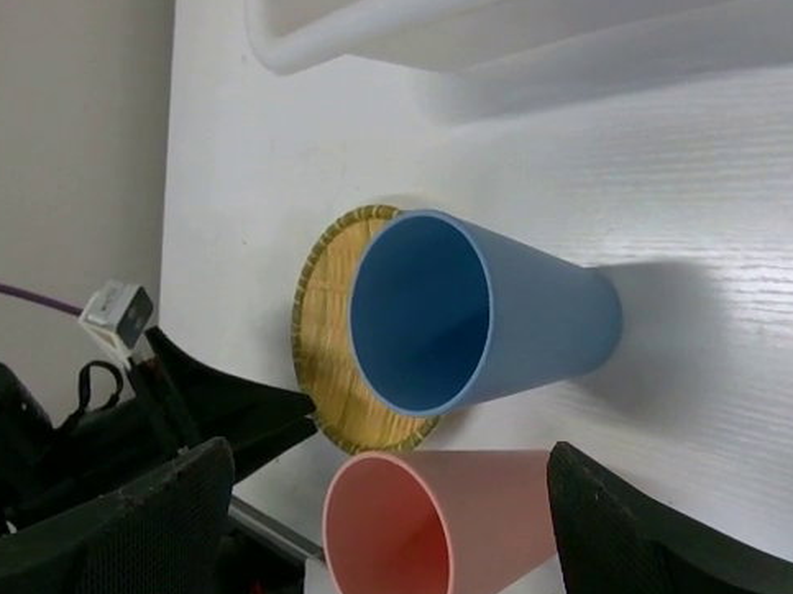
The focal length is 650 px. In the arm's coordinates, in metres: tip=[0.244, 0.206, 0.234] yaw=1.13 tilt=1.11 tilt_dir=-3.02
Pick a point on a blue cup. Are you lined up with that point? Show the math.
Blue cup: at (467, 317)
Where the gripper would land, going straight down: (744, 411)
Error right in the picture: about -0.112 m
Error up in the picture: about 0.046 m
Picture right, in the arm's axes = (cos(yaw), sin(yaw)) = (cos(1.13), sin(1.13)) = (0.427, 0.904)
Picture up, in the arm's axes = (-sin(yaw), cos(yaw)) = (-0.904, 0.427)
Move = error right * picture right + error up * picture up = -0.112 * (0.427, 0.904) + 0.046 * (-0.904, 0.427) = (-0.089, -0.082) m
New position = tip + move = (0.244, 0.206) + (-0.089, -0.082) = (0.155, 0.124) m
Distance to move = sqrt((-0.089)^2 + (-0.082)^2) = 0.121 m
Lined up (within 0.02 m)? 0.121 >= 0.02, so no
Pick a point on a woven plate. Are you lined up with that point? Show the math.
Woven plate: at (353, 417)
Where the gripper would land, going straight down: (744, 411)
Error right in the picture: about -0.267 m
Error up in the picture: about -0.019 m
Picture right, in the arm's axes = (cos(yaw), sin(yaw)) = (cos(1.13), sin(1.13)) = (0.427, 0.904)
Picture up, in the arm's axes = (-sin(yaw), cos(yaw)) = (-0.904, 0.427)
Move = error right * picture right + error up * picture up = -0.267 * (0.427, 0.904) + (-0.019) * (-0.904, 0.427) = (-0.097, -0.249) m
New position = tip + move = (0.244, 0.206) + (-0.097, -0.249) = (0.147, -0.043) m
Distance to move = sqrt((-0.097)^2 + (-0.249)^2) = 0.267 m
Lined up (within 0.02 m)? 0.267 >= 0.02, so no
